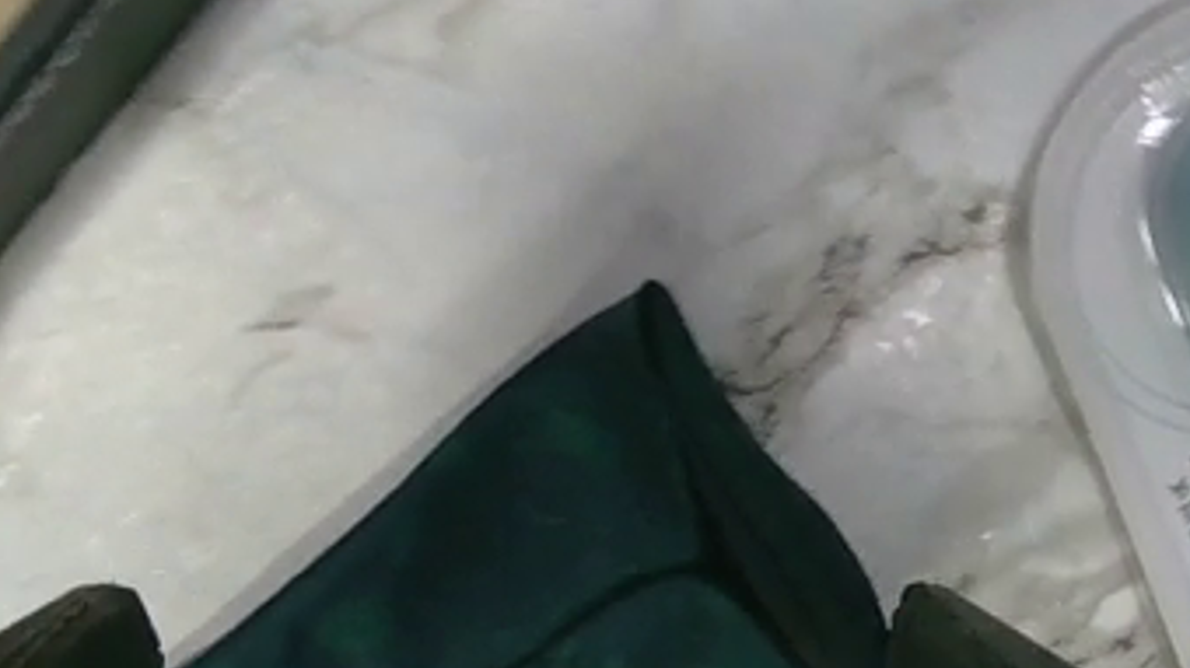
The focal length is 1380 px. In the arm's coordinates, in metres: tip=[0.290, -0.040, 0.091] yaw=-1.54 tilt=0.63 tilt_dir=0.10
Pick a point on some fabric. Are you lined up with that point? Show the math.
Fabric: pixel (600, 606)
Where the gripper would land if lowered straight down: (556, 451)
Error right in the picture ≈ 0.006 m
Error up in the picture ≈ -0.027 m
Picture right, in the arm's axes = (cos(yaw), sin(yaw)) = (cos(-1.54), sin(-1.54)) = (0.031, -1.000)
Picture up, in the arm's axes = (-sin(yaw), cos(yaw)) = (1.000, 0.031)
Move = error right · picture right + error up · picture up = 0.006 · (0.031, -1.000) + (-0.027) · (1.000, 0.031) = (-0.027, -0.007) m
Goal = tip + move = (0.290, -0.040) + (-0.027, -0.007) = (0.263, -0.047) m
Distance to move = √((-0.027)² + (-0.007)²) = 0.028 m
Lined up (within 0.02 m)? 0.028 ≥ 0.02, so no
